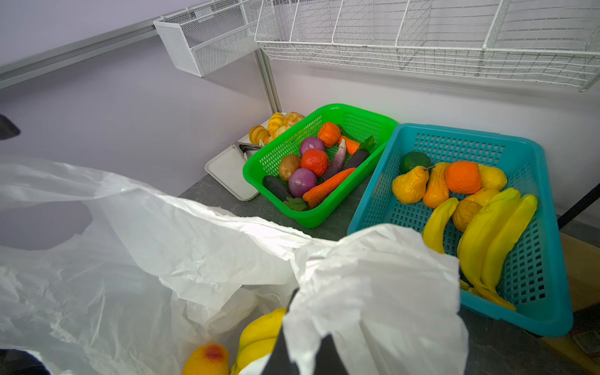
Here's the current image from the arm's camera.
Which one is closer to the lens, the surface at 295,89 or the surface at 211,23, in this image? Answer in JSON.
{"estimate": "surface at 211,23"}
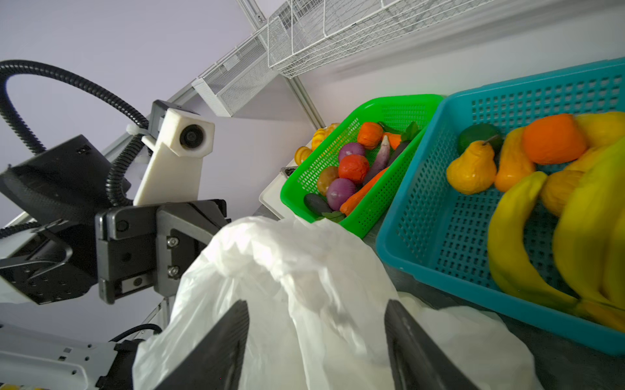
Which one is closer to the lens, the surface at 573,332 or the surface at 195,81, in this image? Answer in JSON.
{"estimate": "surface at 573,332"}
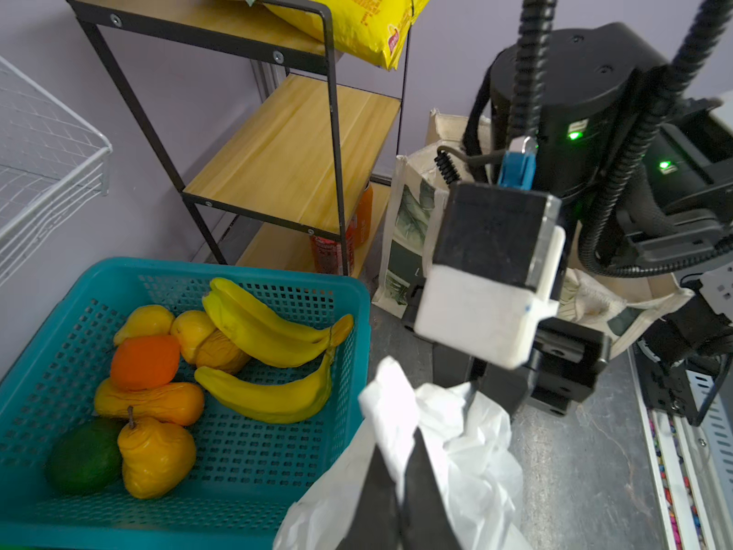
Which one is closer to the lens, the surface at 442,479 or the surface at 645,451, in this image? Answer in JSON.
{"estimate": "surface at 442,479"}
